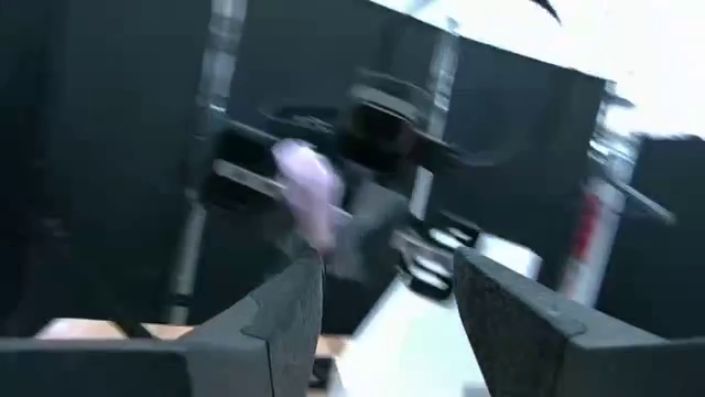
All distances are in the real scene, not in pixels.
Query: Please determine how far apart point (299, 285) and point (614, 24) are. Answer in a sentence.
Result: The vector from point (299, 285) to point (614, 24) has a length of 106.2 centimeters.
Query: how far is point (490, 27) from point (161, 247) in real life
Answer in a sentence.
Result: The vector from point (161, 247) to point (490, 27) has a length of 79.6 centimeters.
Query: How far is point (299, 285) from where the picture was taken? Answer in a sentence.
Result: From the viewpoint of this photo, point (299, 285) is 7.9 centimeters away.
